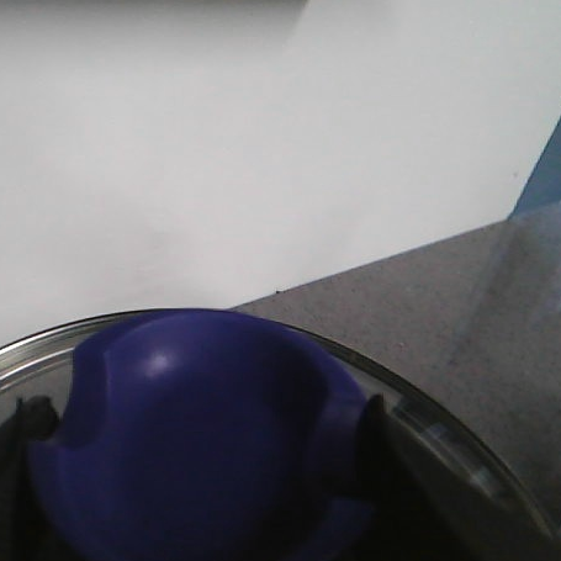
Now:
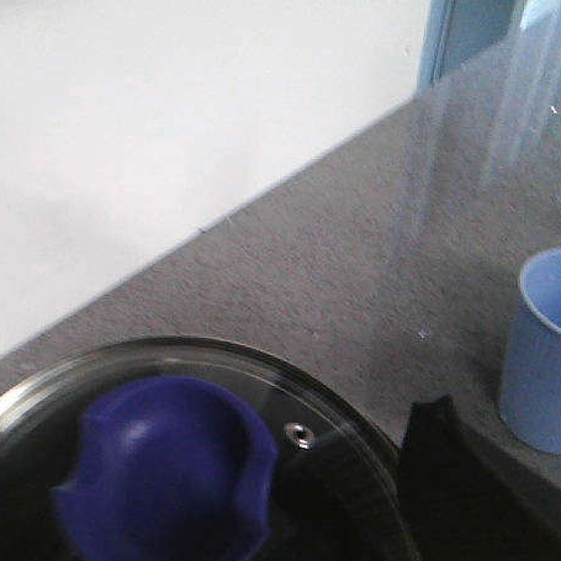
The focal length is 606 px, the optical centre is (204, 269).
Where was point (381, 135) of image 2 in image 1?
[470, 246]
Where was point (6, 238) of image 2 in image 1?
[114, 254]
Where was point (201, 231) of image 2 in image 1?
[277, 291]
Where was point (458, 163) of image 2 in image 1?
[542, 292]
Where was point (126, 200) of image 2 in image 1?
[225, 247]
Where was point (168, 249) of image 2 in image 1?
[246, 302]
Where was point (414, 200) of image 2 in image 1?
[494, 317]
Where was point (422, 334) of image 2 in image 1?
hidden
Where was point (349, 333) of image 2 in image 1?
hidden
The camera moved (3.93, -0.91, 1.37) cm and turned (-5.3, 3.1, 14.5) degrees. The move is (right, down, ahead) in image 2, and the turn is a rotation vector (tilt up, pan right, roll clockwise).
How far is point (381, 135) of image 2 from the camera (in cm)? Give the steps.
Same point in image 1: (470, 246)
Lens distortion: small
Corrected for the turn = (470, 246) rotated by (5.3, -3.1, -14.5) degrees = (414, 130)
Disparity in x = 414 − 381 = 33 px
Pixels from centre = 414 − 204 = 210 px
Depth = (focal length × move right − pixels from centre × move ahead) ÷ disparity = (606 × 3.93 − 210 × 1.37) ÷ 33 = (2381.58 − 287.7) ÷ 33 = 2093.88 ÷ 33 = 63.5 cm
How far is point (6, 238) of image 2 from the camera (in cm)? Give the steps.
Same point in image 1: (114, 254)
Lens distortion: small
Corrected for the turn = (114, 254) rotated by (5.3, -3.1, -14.5) degrees = (72, 225)
Disparity in x = 72 − 6 = 66 px
Pixels from centre = 72 − 204 = -132 px
Depth = (focal length × move right − pixels from centre × move ahead) ÷ disparity = (606 × 3.93 − (-132) × 1.37) ÷ 66 = (2381.58 − (-180.84)) ÷ 66 = 2562.42 ÷ 66 = 38.8 cm
